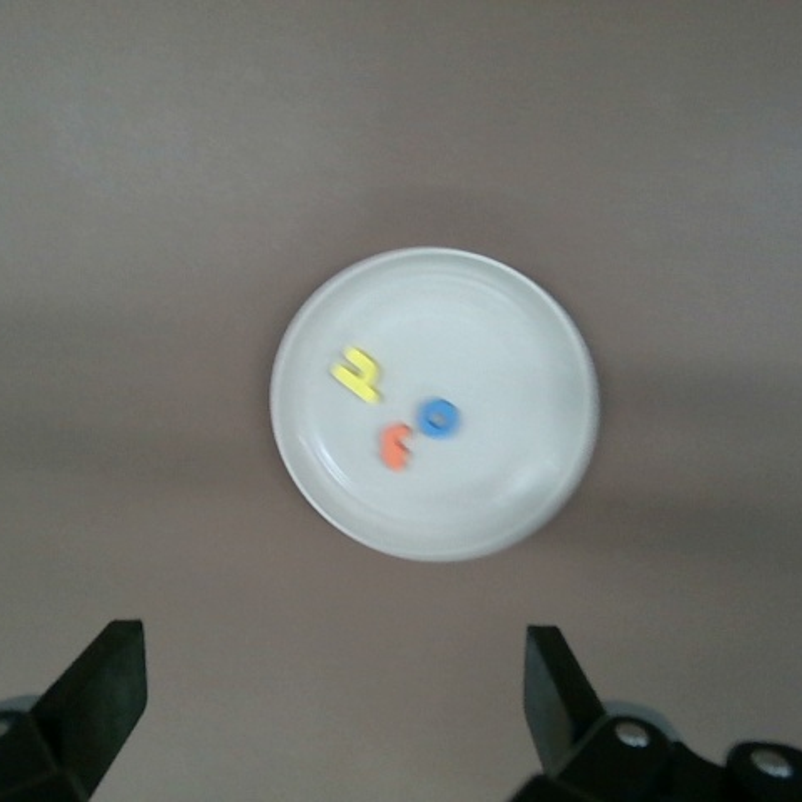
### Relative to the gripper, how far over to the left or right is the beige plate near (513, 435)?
Right by 0.096 m

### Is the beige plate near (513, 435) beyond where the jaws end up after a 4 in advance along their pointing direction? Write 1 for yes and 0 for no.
1

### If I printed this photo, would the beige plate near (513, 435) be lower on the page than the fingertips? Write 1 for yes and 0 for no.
0

